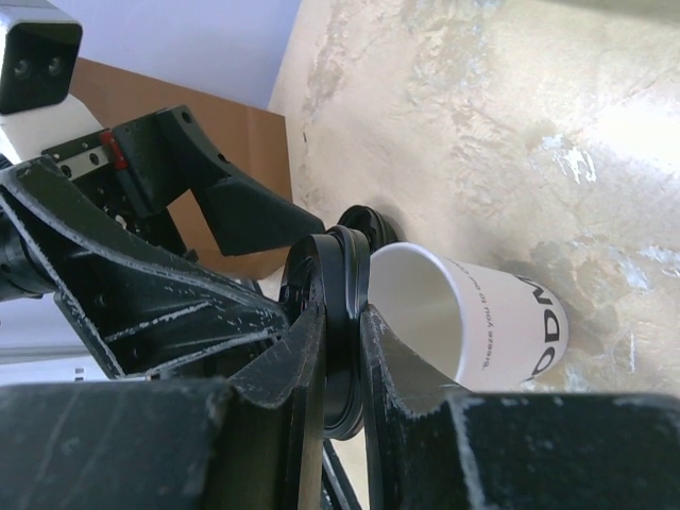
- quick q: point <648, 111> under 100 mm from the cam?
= No
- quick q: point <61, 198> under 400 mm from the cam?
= Yes
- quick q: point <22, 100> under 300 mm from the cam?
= Yes
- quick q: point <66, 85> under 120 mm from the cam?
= No
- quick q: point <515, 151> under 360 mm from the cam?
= Yes
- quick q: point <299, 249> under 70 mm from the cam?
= No
